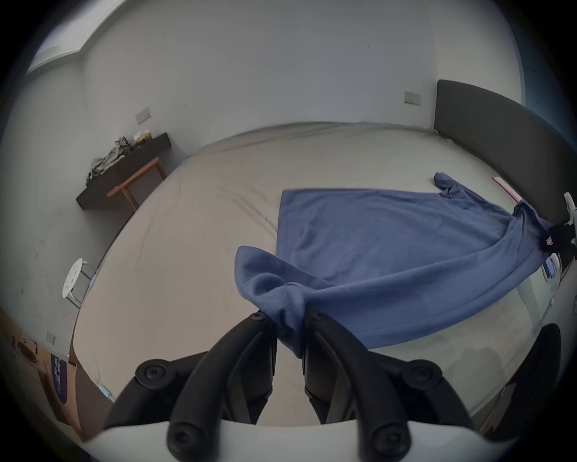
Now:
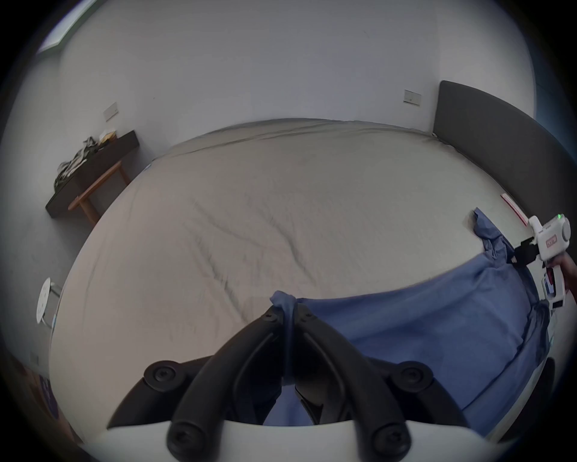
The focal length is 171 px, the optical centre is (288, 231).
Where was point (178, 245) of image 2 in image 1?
[229, 204]
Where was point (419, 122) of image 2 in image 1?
[420, 120]
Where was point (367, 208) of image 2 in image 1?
[359, 180]
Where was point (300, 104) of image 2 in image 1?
[312, 109]
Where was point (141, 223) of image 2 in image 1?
[193, 196]
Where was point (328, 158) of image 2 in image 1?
[335, 151]
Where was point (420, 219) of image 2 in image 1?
[399, 186]
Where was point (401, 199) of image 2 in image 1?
[386, 175]
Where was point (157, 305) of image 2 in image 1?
[216, 236]
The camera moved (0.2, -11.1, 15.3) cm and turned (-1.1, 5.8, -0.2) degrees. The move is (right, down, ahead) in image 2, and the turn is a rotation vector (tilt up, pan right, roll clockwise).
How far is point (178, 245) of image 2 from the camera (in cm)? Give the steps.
In image 1: (229, 204)
Lens distortion: too large to triangulate
Depth by eye ~ 28.0 cm
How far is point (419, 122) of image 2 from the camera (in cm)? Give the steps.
In image 1: (420, 120)
Lens distortion: too large to triangulate
Depth by eye ~ 88.0 cm
